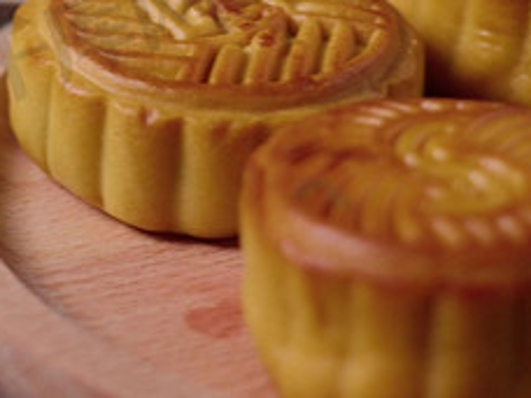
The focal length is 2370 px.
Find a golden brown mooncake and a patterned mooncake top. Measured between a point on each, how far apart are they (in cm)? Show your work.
Golden brown mooncake: pixel (189, 68), depth ≈ 34.0 cm
Patterned mooncake top: pixel (455, 189), depth ≈ 30.8 cm
Difference across the image ≈ 3.6 cm
Depth difference = 34.0 − 30.8 = 3.2 cm
Straight-line distance = √(difference across the image² + depth difference²) = √(3.6² + 3.2²) = 4.8 cm
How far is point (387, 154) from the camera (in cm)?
31.4
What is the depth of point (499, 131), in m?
0.317
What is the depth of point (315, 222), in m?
0.304
